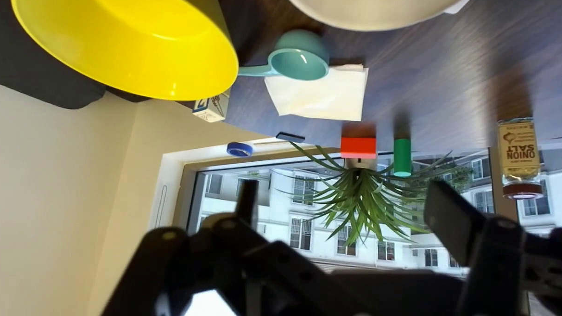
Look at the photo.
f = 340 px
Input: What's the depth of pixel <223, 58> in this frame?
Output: 327 millimeters
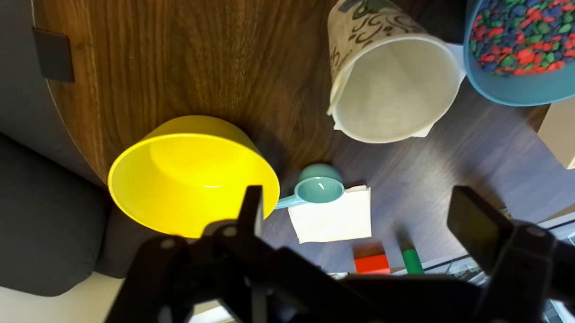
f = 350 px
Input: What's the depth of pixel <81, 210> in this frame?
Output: 1376 millimeters
